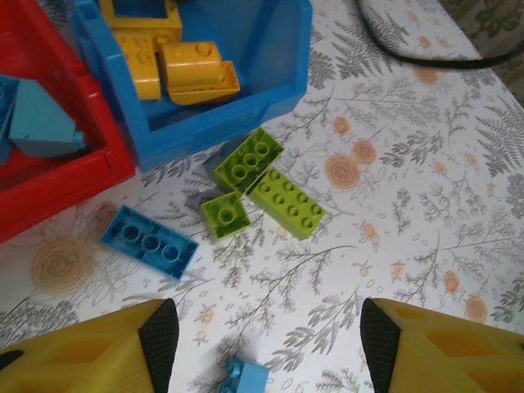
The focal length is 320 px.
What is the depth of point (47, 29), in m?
0.199
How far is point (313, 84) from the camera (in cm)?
35.8
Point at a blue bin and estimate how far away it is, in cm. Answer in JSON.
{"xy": [263, 34], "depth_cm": 28.0}
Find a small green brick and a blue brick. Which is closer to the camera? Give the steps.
Small green brick: pixel (275, 194), depth ≈ 27.9 cm
Blue brick: pixel (135, 235), depth ≈ 23.5 cm
Depths: 23.5 < 27.9
Answer: blue brick
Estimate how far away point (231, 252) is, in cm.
27.0
